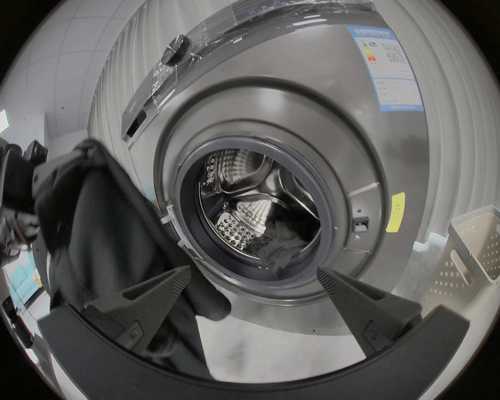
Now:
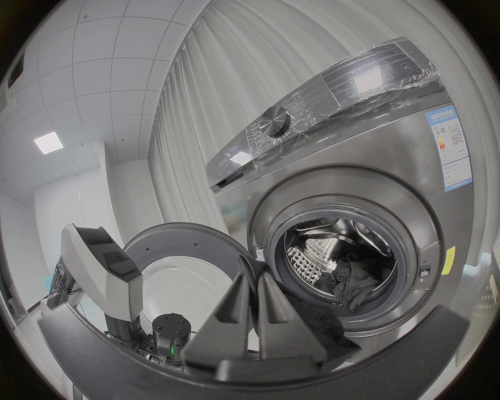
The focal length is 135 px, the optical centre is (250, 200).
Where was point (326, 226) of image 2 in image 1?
[255, 187]
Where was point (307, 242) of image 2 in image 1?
[238, 205]
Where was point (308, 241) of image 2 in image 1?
[239, 204]
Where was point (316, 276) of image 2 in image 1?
[247, 241]
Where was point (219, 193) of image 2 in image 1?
[129, 144]
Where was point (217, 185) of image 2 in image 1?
[127, 134]
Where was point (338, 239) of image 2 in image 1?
[270, 202]
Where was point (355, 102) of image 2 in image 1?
[254, 16]
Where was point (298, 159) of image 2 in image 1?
[191, 84]
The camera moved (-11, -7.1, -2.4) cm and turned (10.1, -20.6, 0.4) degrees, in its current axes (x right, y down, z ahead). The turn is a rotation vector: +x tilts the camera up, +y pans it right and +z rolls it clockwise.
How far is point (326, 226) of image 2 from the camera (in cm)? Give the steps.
Same point in image 1: (255, 187)
Lens distortion: too large to triangulate
Depth ≈ 50.5 cm
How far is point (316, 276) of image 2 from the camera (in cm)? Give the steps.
Same point in image 1: (247, 241)
Lens distortion: too large to triangulate
Depth ≈ 49.1 cm
